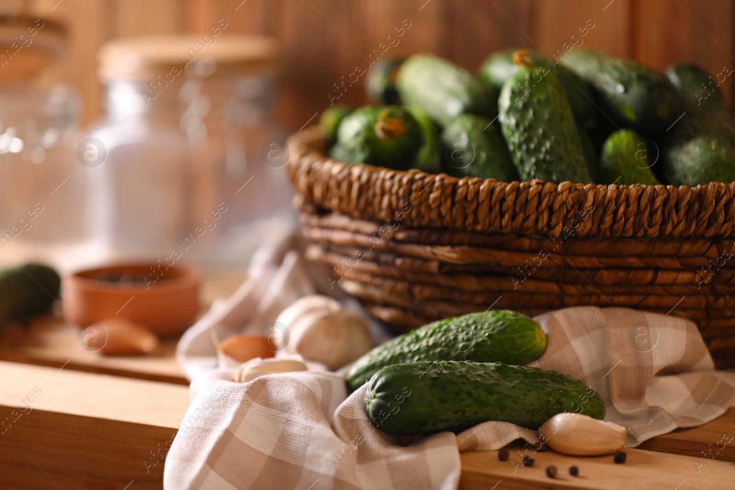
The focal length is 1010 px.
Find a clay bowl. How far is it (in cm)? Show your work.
Position in the image: (135, 296)
Endpoints: (63, 295), (198, 297)
Size in pixels = sqrt((198 - 63)^2 + (297 - 295)^2) = 135 px
Physical size: about 7.3 cm
Distance = focal length * physical size / size in pixels = 1010 * 7.3 / 135 = 54.6 cm
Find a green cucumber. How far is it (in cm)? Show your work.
Position in the image: (472, 396)
Endpoints: (364, 398), (598, 396)
Size in pixels = sqrt((598 - 364)^2 + (398 - 396)^2) = 234 px
Physical size: about 9.6 cm
Distance = focal length * physical size / size in pixels = 1010 * 9.6 / 234 = 41.4 cm
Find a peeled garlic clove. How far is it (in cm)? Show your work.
Position in the image: (582, 435)
Endpoints: (539, 430), (624, 439)
Size in pixels = sqrt((624 - 539)^2 + (439 - 430)^2) = 85 px
Physical size: about 3.5 cm
Distance = focal length * physical size / size in pixels = 1010 * 3.5 / 85 = 41.6 cm
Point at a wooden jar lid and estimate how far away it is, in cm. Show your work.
Position in the image: (188, 56)
Endpoints: (100, 59), (276, 54)
Size in pixels = sqrt((276 - 100)^2 + (59 - 54)^2) = 176 px
Physical size: about 11.6 cm
Distance = focal length * physical size / size in pixels = 1010 * 11.6 / 176 = 66.6 cm
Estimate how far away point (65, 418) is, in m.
0.442
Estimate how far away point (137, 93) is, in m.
0.677
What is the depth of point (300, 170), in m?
0.521
